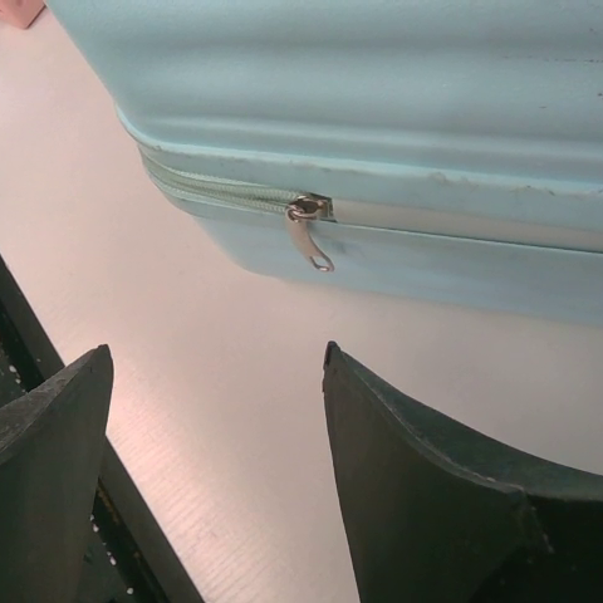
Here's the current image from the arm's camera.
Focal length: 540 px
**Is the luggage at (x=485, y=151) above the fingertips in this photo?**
Yes

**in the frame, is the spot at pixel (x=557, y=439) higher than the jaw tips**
No

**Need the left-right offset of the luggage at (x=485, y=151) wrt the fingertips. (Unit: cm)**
7.2 centimetres to the right

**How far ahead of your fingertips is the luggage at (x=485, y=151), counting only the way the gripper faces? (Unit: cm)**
About 4.1 centimetres

